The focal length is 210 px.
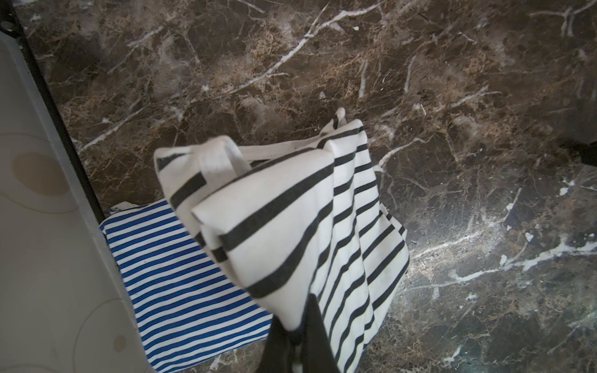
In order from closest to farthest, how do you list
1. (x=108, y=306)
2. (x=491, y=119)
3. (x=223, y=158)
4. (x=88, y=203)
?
(x=223, y=158)
(x=491, y=119)
(x=108, y=306)
(x=88, y=203)

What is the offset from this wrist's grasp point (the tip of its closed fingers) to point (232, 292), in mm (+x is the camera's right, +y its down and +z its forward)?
(-67, 54, 123)

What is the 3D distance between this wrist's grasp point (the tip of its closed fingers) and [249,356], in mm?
212

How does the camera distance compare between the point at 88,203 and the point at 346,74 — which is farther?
the point at 88,203

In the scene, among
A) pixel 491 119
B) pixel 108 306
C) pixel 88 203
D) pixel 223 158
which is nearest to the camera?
pixel 223 158

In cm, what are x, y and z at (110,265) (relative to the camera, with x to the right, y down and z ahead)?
(-25.8, 10.4, 29.0)

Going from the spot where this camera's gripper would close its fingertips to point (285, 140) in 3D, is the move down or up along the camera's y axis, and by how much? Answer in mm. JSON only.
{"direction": "up", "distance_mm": 101}

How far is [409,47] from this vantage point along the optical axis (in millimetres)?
243

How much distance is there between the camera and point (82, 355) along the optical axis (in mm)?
226

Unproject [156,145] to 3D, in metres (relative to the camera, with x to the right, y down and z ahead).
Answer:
(-0.165, -0.045, 0.247)

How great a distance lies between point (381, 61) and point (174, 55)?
0.244 meters

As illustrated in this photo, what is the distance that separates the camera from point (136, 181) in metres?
0.247

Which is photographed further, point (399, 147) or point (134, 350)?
point (134, 350)

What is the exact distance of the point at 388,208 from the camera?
0.801 feet

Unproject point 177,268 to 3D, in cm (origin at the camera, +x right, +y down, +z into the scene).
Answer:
(-12.4, 8.1, 21.8)

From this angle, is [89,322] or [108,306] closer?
[89,322]

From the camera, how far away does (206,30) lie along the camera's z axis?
246 millimetres

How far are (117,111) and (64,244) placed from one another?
16.5 centimetres

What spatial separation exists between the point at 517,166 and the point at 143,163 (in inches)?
17.21

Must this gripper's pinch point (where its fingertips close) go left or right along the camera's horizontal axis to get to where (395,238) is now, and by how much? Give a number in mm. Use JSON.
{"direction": "right", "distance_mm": 101}

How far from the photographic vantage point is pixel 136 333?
0.946ft

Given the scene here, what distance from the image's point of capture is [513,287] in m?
0.242

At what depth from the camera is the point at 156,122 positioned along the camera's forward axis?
24.7 cm

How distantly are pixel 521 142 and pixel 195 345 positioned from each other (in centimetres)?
42.0

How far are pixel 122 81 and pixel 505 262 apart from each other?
491 mm

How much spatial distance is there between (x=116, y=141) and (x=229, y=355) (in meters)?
0.273

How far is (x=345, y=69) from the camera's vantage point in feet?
0.801
